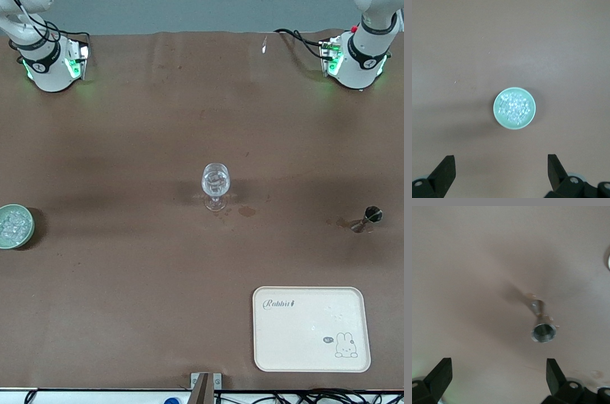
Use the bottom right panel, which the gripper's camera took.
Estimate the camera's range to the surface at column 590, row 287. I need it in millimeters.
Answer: about 395 millimeters
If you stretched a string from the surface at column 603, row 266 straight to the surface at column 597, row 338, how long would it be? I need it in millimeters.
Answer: about 213 millimeters
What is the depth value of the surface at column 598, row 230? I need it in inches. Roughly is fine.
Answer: about 13 inches
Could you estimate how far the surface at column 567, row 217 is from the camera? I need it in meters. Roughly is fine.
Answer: about 0.33 meters
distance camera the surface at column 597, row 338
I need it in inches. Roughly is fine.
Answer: about 18 inches
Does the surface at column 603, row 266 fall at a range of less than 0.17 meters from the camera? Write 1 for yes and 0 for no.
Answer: 0
